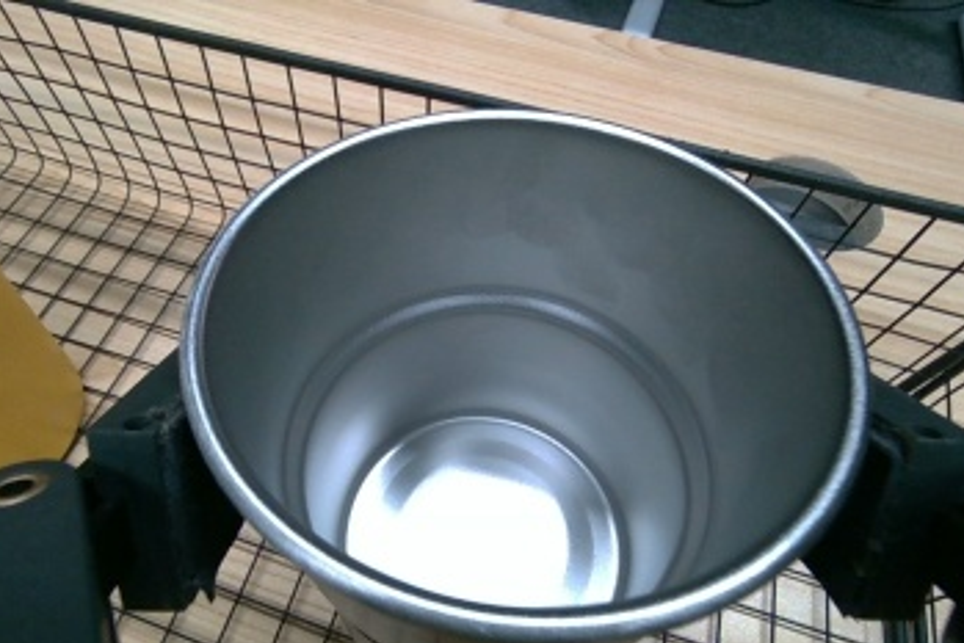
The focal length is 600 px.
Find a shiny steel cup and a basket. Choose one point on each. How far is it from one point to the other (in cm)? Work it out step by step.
Shiny steel cup: at (410, 440), depth: about 12.0 cm
Basket: at (73, 200), depth: about 22.2 cm
Difference in the image plane: about 14.9 cm
Depth difference = 22.2 - 12.0 = 10.2 cm
Total distance = sqrt(difference in the image plane^2 + depth difference^2) = sqrt(14.9^2 + 10.2^2) = 18.1 cm
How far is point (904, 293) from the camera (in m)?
0.21
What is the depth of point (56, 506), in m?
0.06
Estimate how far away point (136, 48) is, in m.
0.28
